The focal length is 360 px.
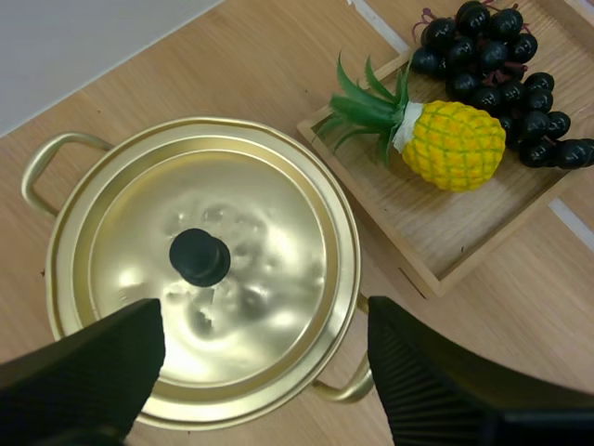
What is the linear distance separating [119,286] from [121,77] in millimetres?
196

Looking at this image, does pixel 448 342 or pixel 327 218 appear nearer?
pixel 448 342

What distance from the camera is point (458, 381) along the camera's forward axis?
0.204ft

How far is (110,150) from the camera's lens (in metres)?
0.20

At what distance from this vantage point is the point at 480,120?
23.0 centimetres

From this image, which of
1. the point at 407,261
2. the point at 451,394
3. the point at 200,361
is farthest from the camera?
the point at 407,261

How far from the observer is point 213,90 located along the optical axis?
30.1 centimetres

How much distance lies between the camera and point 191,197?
0.673 feet

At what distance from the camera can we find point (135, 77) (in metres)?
0.30

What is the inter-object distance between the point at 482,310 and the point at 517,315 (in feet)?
0.09

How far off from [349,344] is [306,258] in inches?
3.69

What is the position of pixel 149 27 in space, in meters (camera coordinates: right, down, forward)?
(-0.130, -0.165, 0.303)

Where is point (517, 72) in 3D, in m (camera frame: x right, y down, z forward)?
(0.160, -0.112, 0.267)

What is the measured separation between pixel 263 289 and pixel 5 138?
25.6cm

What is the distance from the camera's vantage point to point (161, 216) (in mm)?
202

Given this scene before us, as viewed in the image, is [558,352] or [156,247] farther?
[558,352]

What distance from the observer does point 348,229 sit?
0.673 ft

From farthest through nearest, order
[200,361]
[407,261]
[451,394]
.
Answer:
[407,261], [200,361], [451,394]

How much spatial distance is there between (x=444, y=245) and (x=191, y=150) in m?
0.19

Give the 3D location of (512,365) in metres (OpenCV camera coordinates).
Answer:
(0.151, 0.104, 0.258)

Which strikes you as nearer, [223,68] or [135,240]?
[135,240]

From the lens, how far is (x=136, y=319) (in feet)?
0.32
